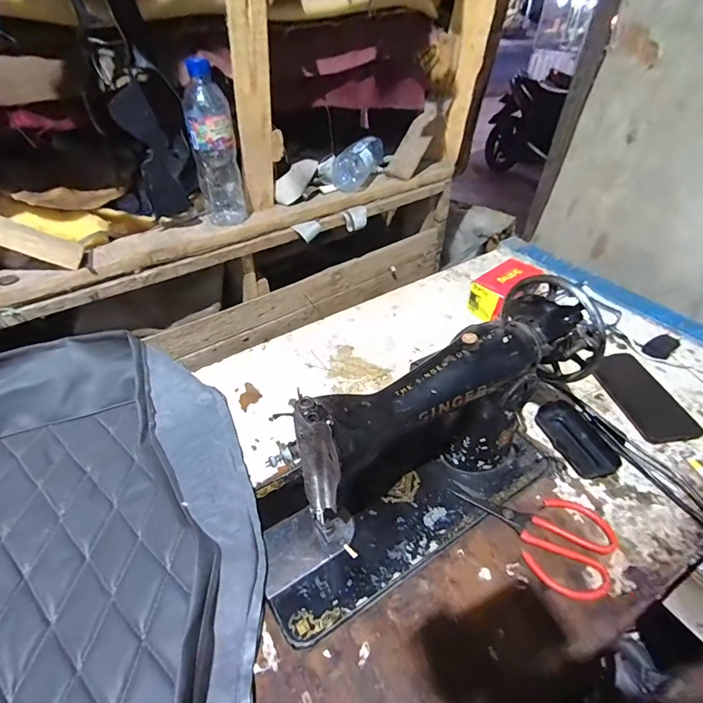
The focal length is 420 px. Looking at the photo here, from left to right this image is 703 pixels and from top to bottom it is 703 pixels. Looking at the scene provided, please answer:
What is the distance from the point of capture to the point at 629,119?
2.577 feet

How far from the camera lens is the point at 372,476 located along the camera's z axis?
0.506 metres

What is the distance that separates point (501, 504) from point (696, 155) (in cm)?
71.8

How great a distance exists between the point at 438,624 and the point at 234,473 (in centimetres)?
27.2

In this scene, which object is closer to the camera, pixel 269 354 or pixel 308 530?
pixel 308 530

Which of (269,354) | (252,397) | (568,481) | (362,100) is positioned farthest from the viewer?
(362,100)

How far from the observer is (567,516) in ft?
1.563

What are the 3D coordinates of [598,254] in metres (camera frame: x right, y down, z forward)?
(0.531, -0.208, 0.898)

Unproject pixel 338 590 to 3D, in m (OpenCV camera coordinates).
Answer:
(-0.013, 0.240, 0.420)

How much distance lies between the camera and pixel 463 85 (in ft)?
2.800

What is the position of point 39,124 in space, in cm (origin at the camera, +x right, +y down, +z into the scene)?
(-39.7, -28.8, 53.1)

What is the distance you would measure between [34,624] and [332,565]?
0.283m

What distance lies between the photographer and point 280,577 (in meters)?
0.429

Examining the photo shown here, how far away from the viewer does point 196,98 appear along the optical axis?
585mm

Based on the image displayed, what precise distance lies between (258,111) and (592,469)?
0.686 meters

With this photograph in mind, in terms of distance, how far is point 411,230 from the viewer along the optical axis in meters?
1.027

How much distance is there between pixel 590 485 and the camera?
50.6 cm

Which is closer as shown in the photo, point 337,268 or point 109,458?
point 109,458

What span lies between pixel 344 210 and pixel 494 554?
2.020ft

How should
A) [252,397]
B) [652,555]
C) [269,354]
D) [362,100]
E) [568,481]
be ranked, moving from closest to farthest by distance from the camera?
[652,555], [568,481], [252,397], [269,354], [362,100]

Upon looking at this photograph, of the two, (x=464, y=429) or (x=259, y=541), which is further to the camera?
(x=464, y=429)

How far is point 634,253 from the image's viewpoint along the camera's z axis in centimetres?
83.1

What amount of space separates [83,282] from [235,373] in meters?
0.244
